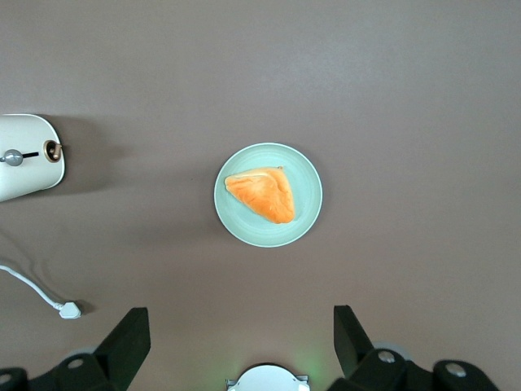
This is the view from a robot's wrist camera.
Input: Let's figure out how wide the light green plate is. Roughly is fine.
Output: 200 millimetres
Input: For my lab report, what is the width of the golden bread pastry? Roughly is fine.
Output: 102 millimetres
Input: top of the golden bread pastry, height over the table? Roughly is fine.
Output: 46 millimetres
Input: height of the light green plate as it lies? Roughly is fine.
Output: 18 millimetres
